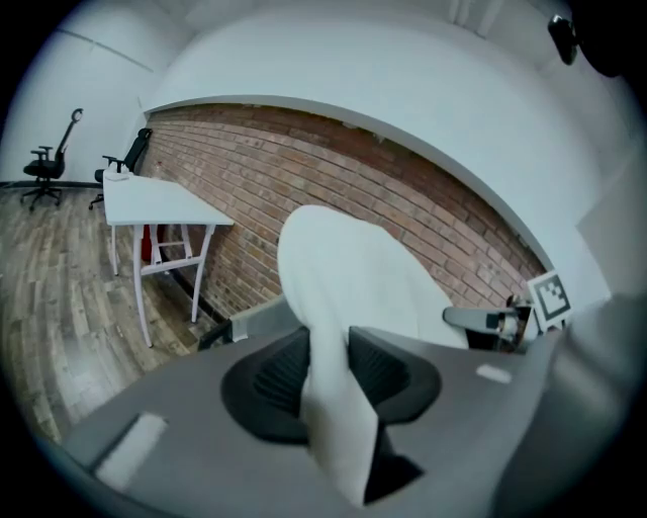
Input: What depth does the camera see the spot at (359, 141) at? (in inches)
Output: 23.5 in
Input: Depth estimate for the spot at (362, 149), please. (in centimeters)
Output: 59.9 cm
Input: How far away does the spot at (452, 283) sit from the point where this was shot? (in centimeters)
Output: 59.0 cm
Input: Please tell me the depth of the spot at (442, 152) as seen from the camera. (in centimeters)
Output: 41.4 cm
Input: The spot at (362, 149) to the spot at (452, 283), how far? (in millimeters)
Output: 752 mm
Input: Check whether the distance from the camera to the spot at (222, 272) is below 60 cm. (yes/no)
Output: No
